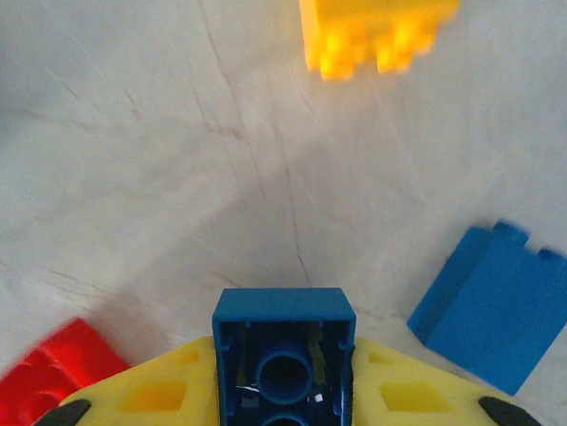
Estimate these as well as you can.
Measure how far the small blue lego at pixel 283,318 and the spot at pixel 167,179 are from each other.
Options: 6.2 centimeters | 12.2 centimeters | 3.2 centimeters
6.2 centimeters
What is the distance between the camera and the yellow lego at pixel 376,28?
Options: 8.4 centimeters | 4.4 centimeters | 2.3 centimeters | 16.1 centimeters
8.4 centimeters
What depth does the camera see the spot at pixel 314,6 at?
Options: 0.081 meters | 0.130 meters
0.081 meters
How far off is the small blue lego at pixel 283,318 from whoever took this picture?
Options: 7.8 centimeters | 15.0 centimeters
7.8 centimeters
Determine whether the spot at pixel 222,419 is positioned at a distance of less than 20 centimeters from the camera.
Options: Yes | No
Yes
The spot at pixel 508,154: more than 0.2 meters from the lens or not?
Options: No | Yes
No
